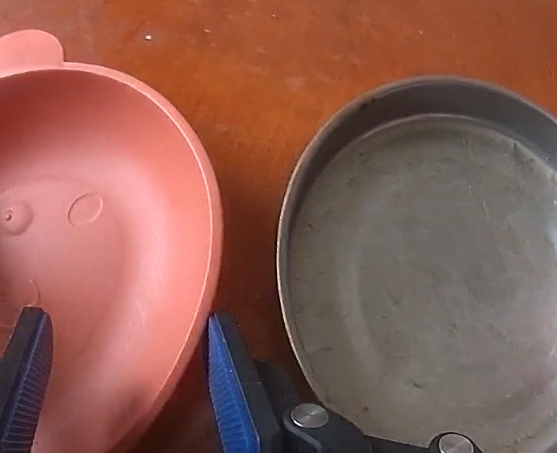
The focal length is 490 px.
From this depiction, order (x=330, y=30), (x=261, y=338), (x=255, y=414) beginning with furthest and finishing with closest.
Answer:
1. (x=330, y=30)
2. (x=261, y=338)
3. (x=255, y=414)

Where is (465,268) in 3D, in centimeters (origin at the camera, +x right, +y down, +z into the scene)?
(6.5, 1.5, 16.2)

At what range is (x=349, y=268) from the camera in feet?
0.52

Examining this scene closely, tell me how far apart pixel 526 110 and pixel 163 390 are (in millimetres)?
158

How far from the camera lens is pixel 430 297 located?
0.16m

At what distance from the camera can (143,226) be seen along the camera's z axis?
5.34 inches

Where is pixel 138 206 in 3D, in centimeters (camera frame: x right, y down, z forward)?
(-4.0, -0.6, 13.8)

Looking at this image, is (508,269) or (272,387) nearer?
(272,387)

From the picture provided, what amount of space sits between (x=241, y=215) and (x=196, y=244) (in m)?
0.05

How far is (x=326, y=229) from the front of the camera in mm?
163

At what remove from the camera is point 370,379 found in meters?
0.14

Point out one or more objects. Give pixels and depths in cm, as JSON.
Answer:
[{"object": "round steel plate", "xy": [453, 279], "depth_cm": 16.0}]

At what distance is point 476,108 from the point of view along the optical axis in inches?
6.95

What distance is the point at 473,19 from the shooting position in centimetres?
22.0

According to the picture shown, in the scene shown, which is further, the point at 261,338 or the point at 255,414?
the point at 261,338

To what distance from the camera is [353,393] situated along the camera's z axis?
0.14 metres

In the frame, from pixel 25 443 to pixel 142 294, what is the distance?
2.32 inches

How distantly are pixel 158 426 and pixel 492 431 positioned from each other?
0.346ft
